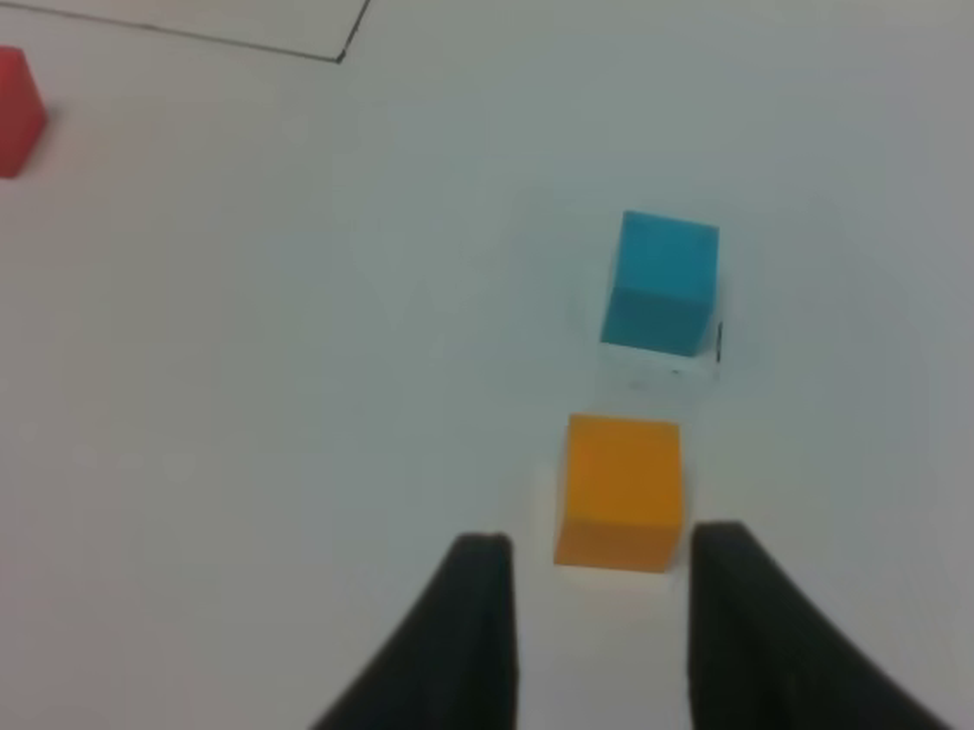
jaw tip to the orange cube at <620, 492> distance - 23.3 centimeters
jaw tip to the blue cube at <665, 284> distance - 29.7 centimeters
